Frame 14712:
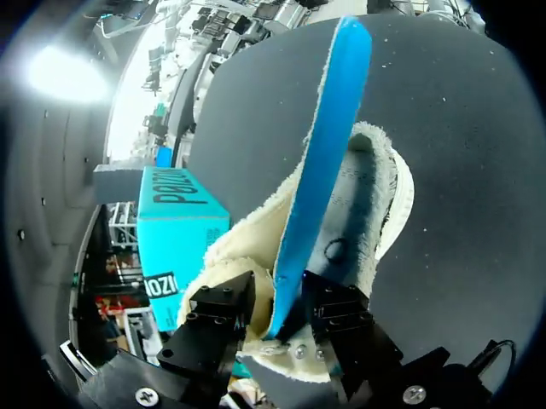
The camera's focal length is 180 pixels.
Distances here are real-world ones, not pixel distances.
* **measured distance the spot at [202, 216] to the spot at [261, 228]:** 17.8 centimetres
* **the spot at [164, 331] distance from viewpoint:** 27.4 centimetres
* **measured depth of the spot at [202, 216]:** 26.1 centimetres
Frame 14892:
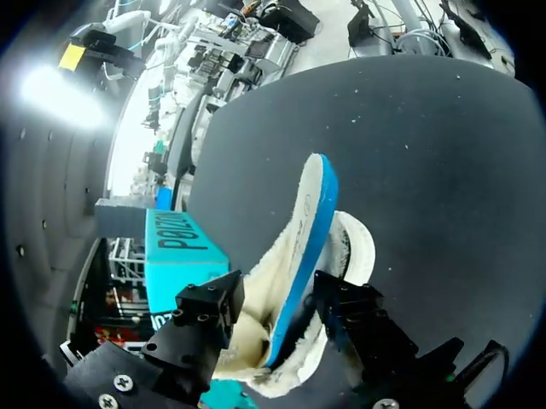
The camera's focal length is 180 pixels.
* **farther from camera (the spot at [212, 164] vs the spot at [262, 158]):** The spot at [212, 164]
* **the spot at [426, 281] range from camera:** 9.8 centimetres
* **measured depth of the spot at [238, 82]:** 233.8 centimetres
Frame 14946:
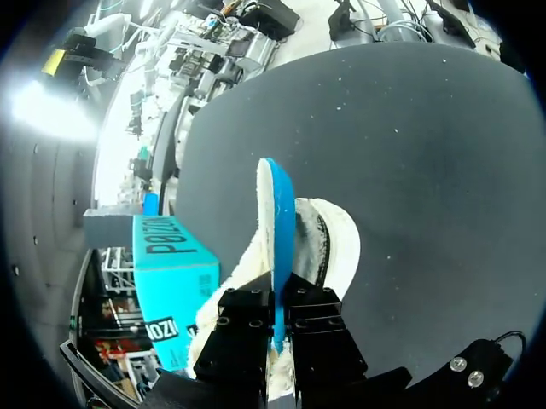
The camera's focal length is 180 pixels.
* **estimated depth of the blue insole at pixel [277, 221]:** 9.9 centimetres
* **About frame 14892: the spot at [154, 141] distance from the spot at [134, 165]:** 83.7 centimetres
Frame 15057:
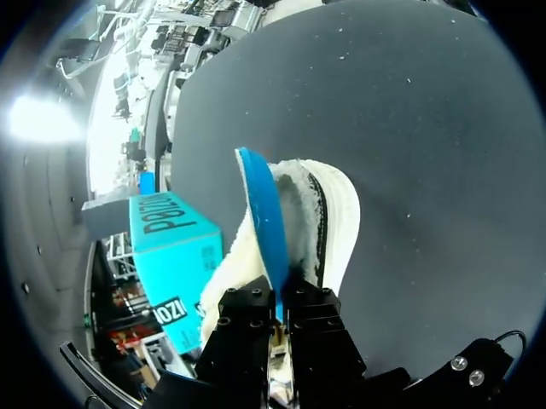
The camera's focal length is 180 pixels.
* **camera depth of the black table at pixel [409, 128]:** 9.4 centimetres
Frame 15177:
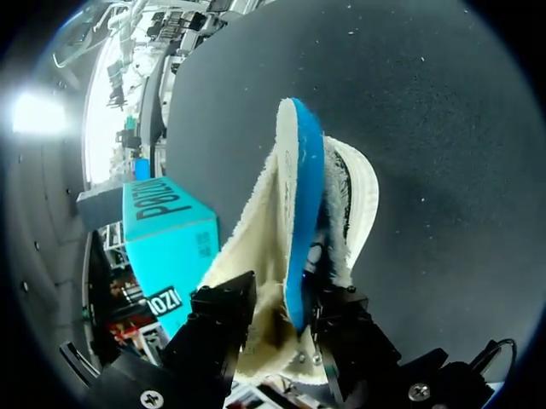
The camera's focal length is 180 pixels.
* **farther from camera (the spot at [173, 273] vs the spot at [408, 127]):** The spot at [173, 273]
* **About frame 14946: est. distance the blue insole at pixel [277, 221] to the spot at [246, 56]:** 189.2 centimetres
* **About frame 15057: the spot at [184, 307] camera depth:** 26.0 centimetres
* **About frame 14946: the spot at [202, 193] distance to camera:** 37.6 centimetres
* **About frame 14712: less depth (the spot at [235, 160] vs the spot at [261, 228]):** The spot at [261, 228]
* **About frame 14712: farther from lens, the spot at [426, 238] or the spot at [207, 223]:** The spot at [207, 223]
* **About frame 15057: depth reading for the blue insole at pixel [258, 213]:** 9.6 centimetres
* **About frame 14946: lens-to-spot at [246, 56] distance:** 124.1 centimetres
